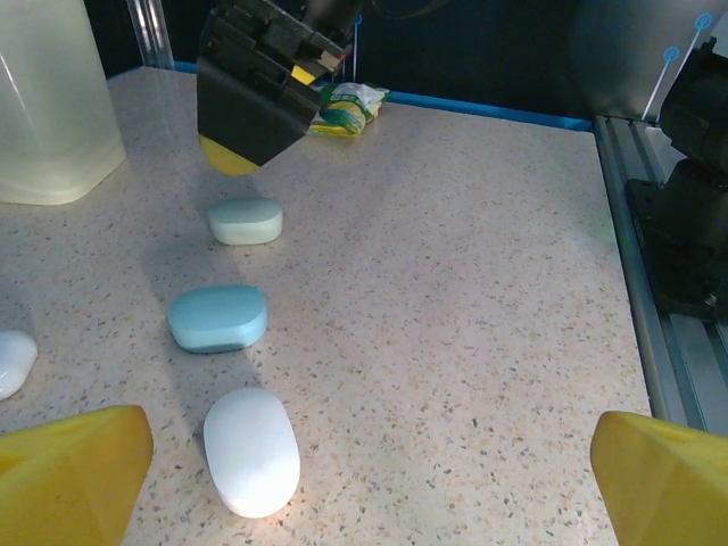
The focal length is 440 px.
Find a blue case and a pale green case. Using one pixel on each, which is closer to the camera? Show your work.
Blue case: at (217, 317), depth ~ 26.4 cm
Pale green case: at (246, 222), depth ~ 34.4 cm
Depths: 26.4 < 34.4
Answer: blue case
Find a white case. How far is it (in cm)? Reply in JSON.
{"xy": [250, 451], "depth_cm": 20.0}
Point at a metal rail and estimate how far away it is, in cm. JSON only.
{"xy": [637, 284], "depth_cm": 34.0}
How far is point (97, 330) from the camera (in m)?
0.286
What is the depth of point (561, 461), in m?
0.228
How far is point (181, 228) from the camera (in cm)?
37.6
